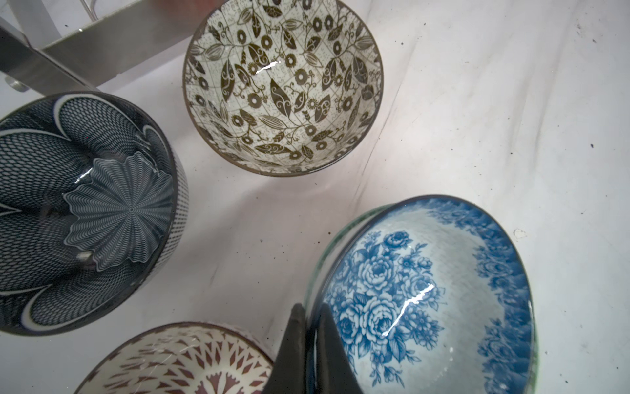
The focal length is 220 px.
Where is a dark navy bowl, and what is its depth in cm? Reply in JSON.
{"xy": [85, 212], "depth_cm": 15.0}
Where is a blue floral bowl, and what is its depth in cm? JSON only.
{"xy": [426, 300], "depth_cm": 13.7}
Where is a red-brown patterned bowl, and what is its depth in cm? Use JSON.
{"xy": [177, 365], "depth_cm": 13.5}
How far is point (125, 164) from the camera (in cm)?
15.5
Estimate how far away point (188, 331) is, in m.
0.11
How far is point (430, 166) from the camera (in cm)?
18.5
